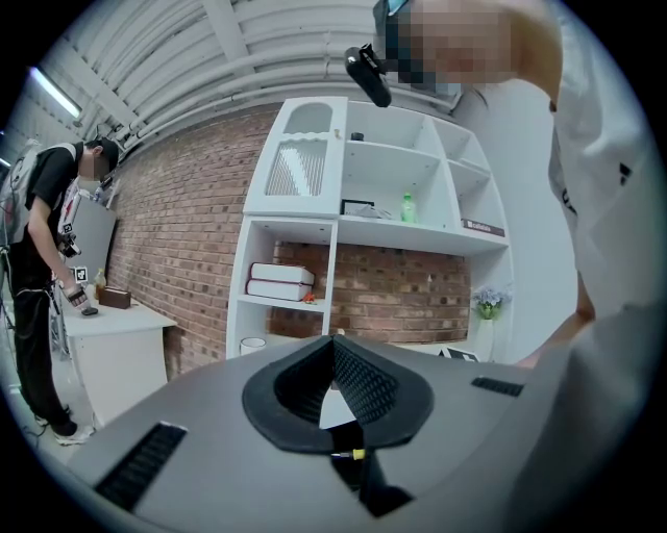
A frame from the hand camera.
<question>Which of the two, pixel (299, 279) or pixel (356, 280), is further from the camera? Tell me briefly.</question>
<answer>My answer is pixel (356, 280).</answer>
<question>Tell me the distance between the camera and pixel (240, 207). Measure in inches. Round it. Tell me briefly.</question>
<answer>I'd say 32 inches.</answer>
<question>What is the depth value of pixel (419, 125)? Measure in inches. Round it. Tell me briefly.</question>
<answer>I'd estimate 23 inches.</answer>
<question>Which is further off, pixel (303, 175) or pixel (367, 282)? Tell me briefly.</question>
<answer>Pixel (367, 282) is the more distant one.</answer>
<question>What's the z-distance of pixel (231, 302) from the camera? Measure in inches. Round it. Tell me briefly.</question>
<answer>It's about 16 inches away.</answer>
<question>Distance of pixel (367, 282) relative to pixel (419, 125)? Measure in inches. Round it. Tell me briefly.</question>
<answer>Estimated: 34 inches.</answer>
<question>If you stretched a string from pixel (231, 302) straight to pixel (240, 207), how long would it be? Measure in inches. Round it. Tell me briefly.</question>
<answer>Estimated: 25 inches.</answer>
